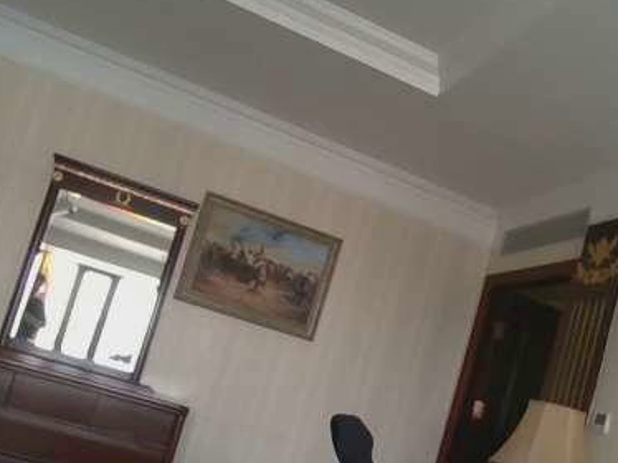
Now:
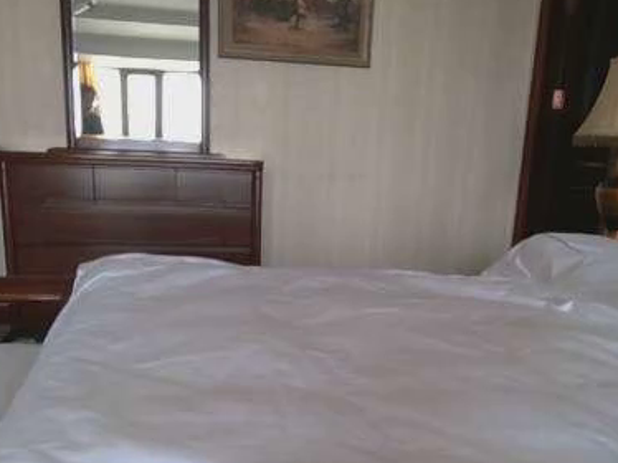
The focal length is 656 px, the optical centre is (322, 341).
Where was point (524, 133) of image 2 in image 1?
[443, 432]
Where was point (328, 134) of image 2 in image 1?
[259, 392]
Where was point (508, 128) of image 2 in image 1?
[428, 424]
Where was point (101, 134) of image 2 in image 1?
[37, 333]
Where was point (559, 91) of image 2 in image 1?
[479, 402]
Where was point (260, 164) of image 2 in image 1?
[185, 410]
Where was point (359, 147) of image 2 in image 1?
[286, 411]
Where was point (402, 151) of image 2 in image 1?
[326, 423]
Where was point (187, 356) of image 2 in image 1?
out of view
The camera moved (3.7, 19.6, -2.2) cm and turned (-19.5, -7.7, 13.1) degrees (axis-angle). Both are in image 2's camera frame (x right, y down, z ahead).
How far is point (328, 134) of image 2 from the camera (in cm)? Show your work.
In image 1: (259, 392)
Lens distortion: small
Corrected for the turn = (259, 392) rotated by (19.5, 7.7, -13.1) degrees = (334, 170)
Disparity in y = 170 - 134 = 36 px
Pixels from centre = 170 - 341 = -171 px
Depth = (focal length * move down - pixels from centre * move ahead) / disparity = (656 * 19.6 - (-171) * (-2.2)) / 36 = (12857.6 - 376.2) / 36 = 12481.4 / 36 = 346.7 cm
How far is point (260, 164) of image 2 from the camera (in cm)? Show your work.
In image 1: (185, 410)
Lens distortion: small
Corrected for the turn = (185, 410) rotated by (19.5, 7.7, -13.1) degrees = (267, 206)
Disparity in y = 206 - 164 = 42 px
Pixels from centre = 206 - 341 = -135 px
Depth = (focal length * move down - pixels from centre * move ahead) / disparity = (656 * 19.6 - (-135) * (-2.2)) / 42 = (12857.6 - 297) / 42 = 12560.6 / 42 = 299.1 cm
